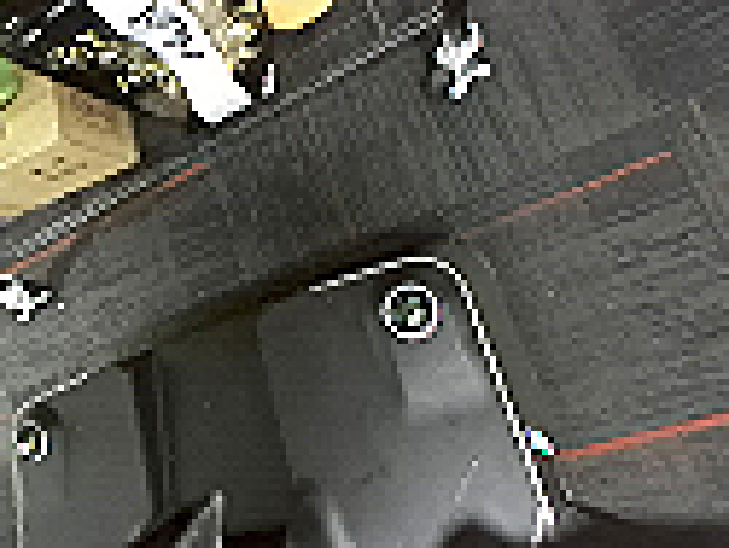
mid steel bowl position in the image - No mid steel bowl in view.
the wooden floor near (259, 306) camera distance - Can't see any wooden floor.
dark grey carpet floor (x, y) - (650, 294)
